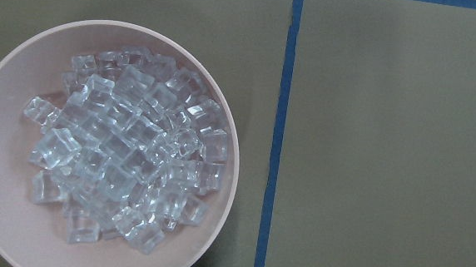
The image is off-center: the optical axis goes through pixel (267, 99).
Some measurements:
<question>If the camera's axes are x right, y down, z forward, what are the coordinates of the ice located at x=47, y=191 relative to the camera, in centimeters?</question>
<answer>-18.7, 7.8, 32.6</answer>
